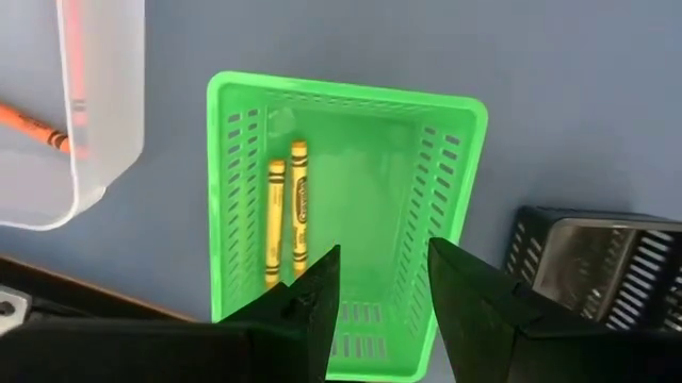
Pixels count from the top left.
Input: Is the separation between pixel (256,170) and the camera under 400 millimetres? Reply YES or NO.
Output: YES
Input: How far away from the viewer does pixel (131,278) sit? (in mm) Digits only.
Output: 225
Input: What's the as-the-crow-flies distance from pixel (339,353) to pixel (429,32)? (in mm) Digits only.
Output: 188
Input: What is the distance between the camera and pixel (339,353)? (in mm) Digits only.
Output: 201
